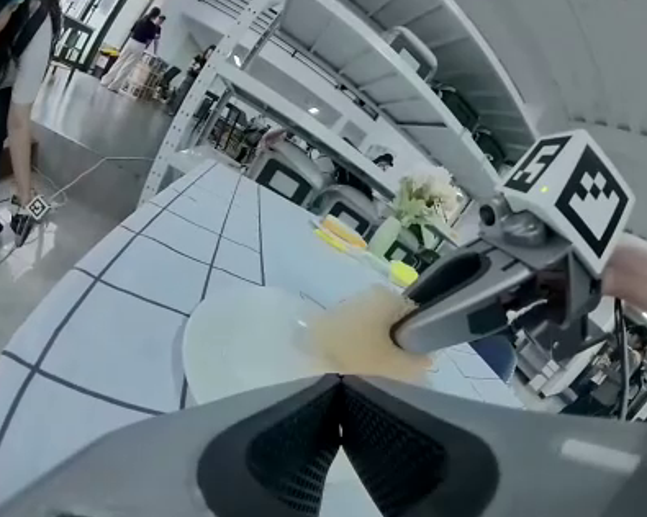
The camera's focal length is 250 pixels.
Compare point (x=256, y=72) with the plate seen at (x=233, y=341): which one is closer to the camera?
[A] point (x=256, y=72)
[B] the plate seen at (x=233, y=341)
[B]

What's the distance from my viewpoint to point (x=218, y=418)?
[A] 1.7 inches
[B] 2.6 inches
[B]

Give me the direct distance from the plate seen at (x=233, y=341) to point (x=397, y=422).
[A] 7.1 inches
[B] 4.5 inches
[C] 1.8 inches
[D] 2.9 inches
[B]

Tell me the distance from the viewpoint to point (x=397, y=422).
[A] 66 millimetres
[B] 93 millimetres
[A]

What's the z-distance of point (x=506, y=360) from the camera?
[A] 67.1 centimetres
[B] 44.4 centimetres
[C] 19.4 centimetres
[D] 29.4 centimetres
[B]

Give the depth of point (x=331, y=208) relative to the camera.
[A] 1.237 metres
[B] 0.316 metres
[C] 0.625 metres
[A]

